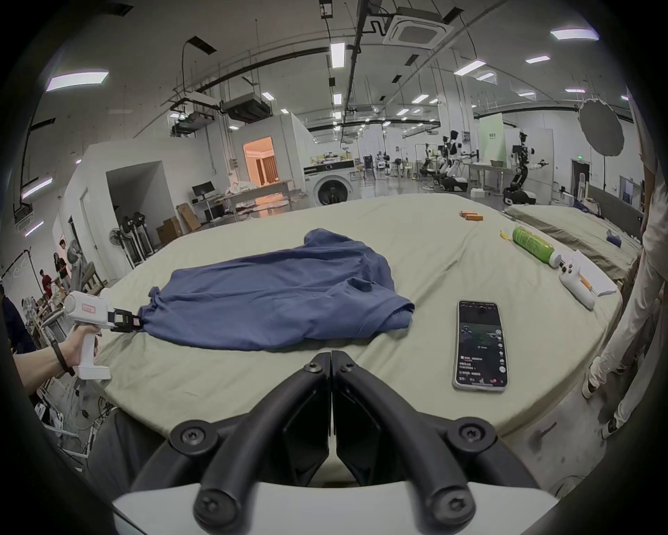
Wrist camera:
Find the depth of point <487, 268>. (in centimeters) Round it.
It's roughly 35 centimeters from the lens.
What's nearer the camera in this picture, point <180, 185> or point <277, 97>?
That would be point <180, 185>.
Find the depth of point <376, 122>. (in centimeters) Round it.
Approximately 670 centimeters.
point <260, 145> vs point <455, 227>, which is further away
The more distant is point <260, 145>.
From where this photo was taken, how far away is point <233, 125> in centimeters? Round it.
546 centimeters, roughly.
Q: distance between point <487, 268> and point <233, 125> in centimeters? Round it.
approx 839 centimeters
